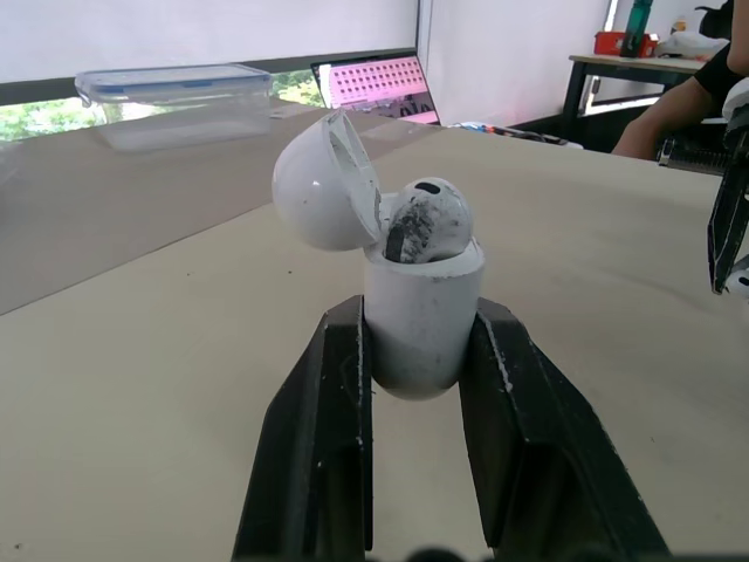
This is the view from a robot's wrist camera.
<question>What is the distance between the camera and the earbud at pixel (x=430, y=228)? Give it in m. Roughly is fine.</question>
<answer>approximately 0.07 m</answer>
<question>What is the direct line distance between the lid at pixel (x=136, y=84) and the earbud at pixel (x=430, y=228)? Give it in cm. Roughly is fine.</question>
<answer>approximately 51 cm</answer>
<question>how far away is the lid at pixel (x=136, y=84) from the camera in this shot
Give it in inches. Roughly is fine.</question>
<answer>approximately 18 in</answer>
